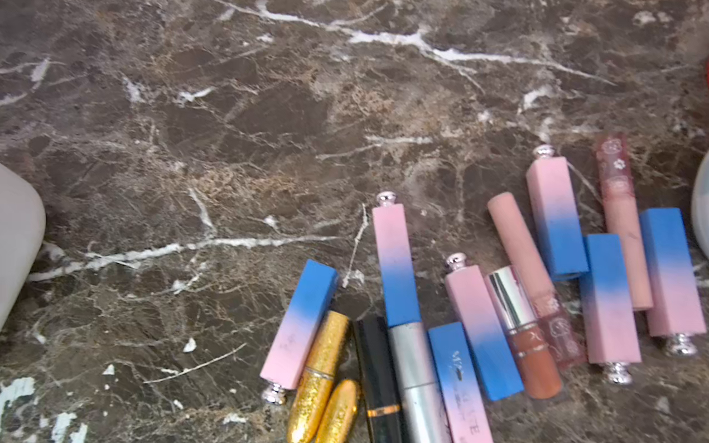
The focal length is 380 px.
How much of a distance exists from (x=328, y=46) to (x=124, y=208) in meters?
0.19

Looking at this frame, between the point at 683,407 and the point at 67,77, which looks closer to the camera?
the point at 683,407

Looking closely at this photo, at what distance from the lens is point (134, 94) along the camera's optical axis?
1.026 feet

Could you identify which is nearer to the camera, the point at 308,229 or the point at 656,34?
the point at 308,229

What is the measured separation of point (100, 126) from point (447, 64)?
0.27 m

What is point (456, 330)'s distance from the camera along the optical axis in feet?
0.68

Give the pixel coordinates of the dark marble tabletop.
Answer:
(252, 101)

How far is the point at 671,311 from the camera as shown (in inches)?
7.66

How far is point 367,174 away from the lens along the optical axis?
26.6 centimetres

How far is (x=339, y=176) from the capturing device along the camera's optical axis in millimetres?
268

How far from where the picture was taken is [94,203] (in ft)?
0.93

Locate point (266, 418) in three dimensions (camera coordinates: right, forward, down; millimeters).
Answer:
(-53, 219, 111)

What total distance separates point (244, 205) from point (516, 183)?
18.7 centimetres

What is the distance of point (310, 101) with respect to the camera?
0.29 metres

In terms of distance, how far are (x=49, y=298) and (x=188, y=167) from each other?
0.396 feet

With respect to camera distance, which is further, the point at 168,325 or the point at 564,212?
the point at 168,325

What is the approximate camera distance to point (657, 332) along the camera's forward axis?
19.9cm

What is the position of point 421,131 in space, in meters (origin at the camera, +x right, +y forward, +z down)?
(0.049, 0.273, -0.058)
